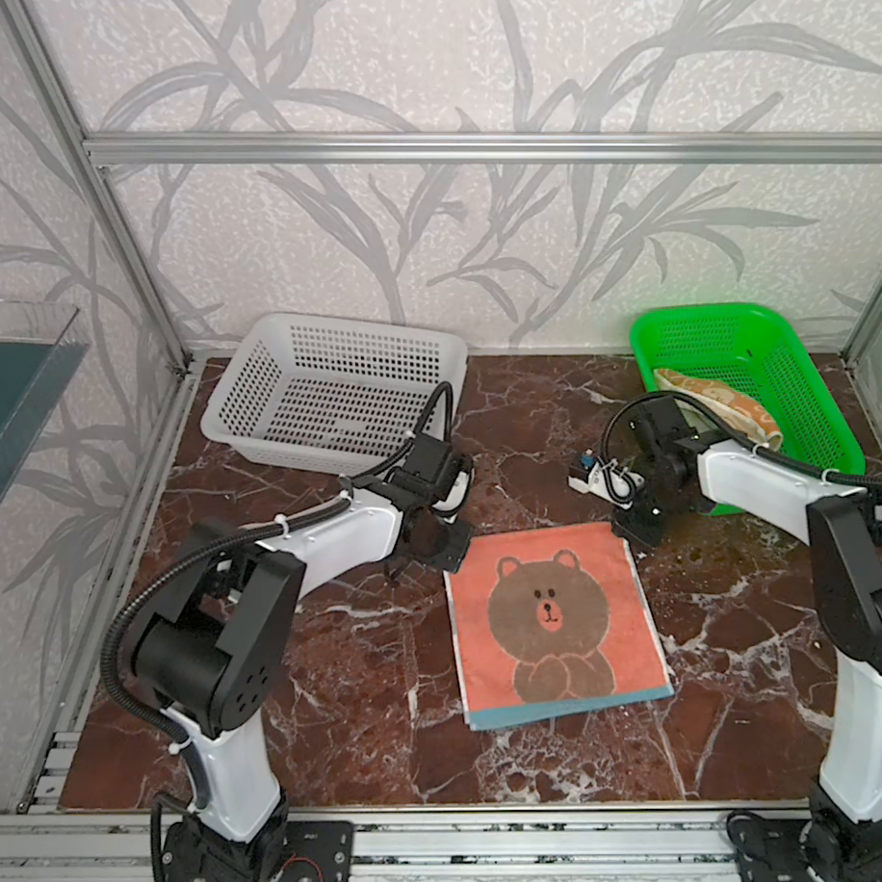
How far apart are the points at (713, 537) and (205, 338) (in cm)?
91.4
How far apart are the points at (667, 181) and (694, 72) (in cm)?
15.7
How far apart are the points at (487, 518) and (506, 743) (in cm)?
30.9
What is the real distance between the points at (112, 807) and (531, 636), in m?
0.514
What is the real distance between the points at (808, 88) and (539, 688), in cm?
84.9
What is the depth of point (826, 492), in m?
0.581
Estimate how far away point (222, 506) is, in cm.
104.8
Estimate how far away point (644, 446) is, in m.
0.858
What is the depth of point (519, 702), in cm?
85.5
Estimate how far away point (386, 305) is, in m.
1.213
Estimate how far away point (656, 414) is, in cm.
84.1
